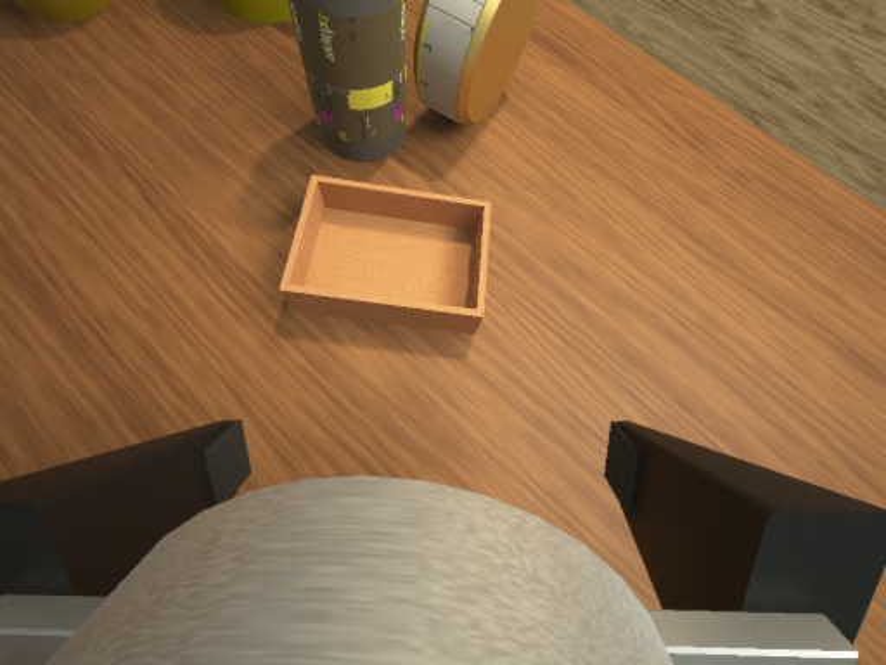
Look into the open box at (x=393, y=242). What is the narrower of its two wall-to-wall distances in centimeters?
5.8
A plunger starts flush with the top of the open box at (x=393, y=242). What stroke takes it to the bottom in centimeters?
2.0
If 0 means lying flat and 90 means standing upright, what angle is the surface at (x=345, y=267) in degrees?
0
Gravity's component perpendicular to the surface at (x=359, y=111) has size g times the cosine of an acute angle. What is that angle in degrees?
90
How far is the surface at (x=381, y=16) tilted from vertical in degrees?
1
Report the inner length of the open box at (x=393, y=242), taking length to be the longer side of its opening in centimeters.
8.5
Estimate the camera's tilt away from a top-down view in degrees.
21
